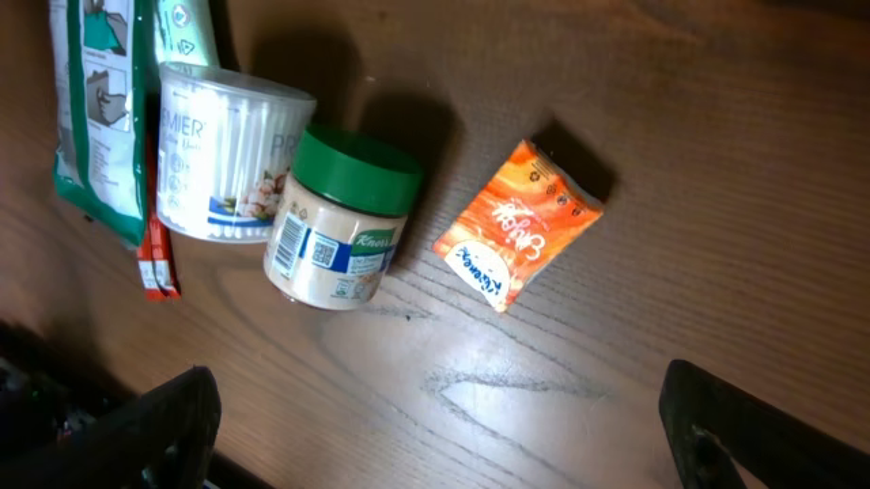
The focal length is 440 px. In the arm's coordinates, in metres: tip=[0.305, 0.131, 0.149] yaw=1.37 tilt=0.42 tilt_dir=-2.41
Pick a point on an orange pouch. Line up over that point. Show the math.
Orange pouch: at (530, 211)
Where the gripper would land: (523, 270)
Gap right in the picture: about 0.002 m
Gap up in the picture: about 0.029 m
Picture right, in the arm's axes = (cos(yaw), sin(yaw)) = (cos(1.37), sin(1.37)) = (0.199, 0.980)
Picture up, in the arm's axes = (-sin(yaw), cos(yaw)) = (-0.980, 0.199)
Move = gap right * picture right + gap up * picture up = 0.002 * (0.199, 0.980) + 0.029 * (-0.980, 0.199) = (-0.028, 0.008) m
New position = tip + move = (0.305, 0.131) + (-0.028, 0.008) = (0.277, 0.139) m
Length of the move = sqrt((-0.028)^2 + 0.008^2) = 0.029 m
Lined up to begin with (within 0.02 m)? 0.029 >= 0.02, so no
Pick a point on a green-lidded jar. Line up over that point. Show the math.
Green-lidded jar: at (351, 185)
Where the gripper would land: (523, 270)
Gap right in the picture: about -0.076 m
Gap up in the picture: about 0.041 m
Picture right, in the arm's axes = (cos(yaw), sin(yaw)) = (cos(1.37), sin(1.37)) = (0.199, 0.980)
Picture up, in the arm's axes = (-sin(yaw), cos(yaw)) = (-0.980, 0.199)
Move = gap right * picture right + gap up * picture up = -0.076 * (0.199, 0.980) + 0.041 * (-0.980, 0.199) = (-0.055, -0.066) m
New position = tip + move = (0.305, 0.131) + (-0.055, -0.066) = (0.250, 0.065) m
Length of the move = sqrt((-0.055)^2 + (-0.066)^2) = 0.086 m
Lined up to begin with (within 0.02 m)? 0.086 >= 0.02, so no
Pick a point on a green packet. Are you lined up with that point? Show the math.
Green packet: at (101, 27)
Where the gripper would land: (523, 270)
Gap right in the picture: about -0.271 m
Gap up in the picture: about 0.136 m
Picture right, in the arm's axes = (cos(yaw), sin(yaw)) = (cos(1.37), sin(1.37)) = (0.199, 0.980)
Picture up, in the arm's axes = (-sin(yaw), cos(yaw)) = (-0.980, 0.199)
Move = gap right * picture right + gap up * picture up = -0.271 * (0.199, 0.980) + 0.136 * (-0.980, 0.199) = (-0.187, -0.239) m
New position = tip + move = (0.305, 0.131) + (-0.187, -0.239) = (0.118, -0.108) m
Length of the move = sqrt((-0.187)^2 + (-0.239)^2) = 0.303 m
Lined up (within 0.02 m)? 0.303 >= 0.02, so no
